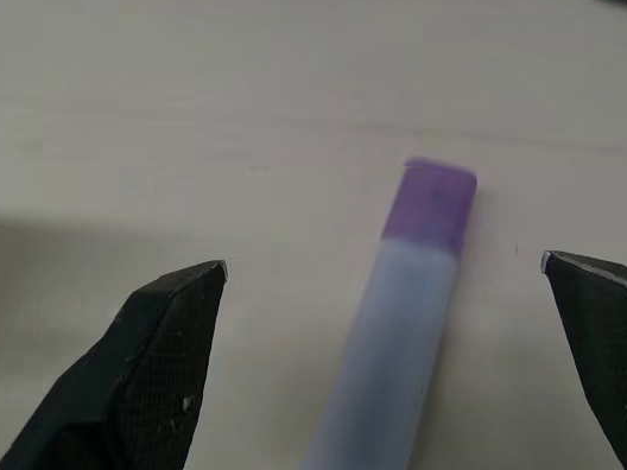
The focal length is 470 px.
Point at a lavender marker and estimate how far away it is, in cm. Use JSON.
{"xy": [394, 354], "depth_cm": 13.0}
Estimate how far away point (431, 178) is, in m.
0.17
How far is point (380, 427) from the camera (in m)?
0.12
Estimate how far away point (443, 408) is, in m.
0.13
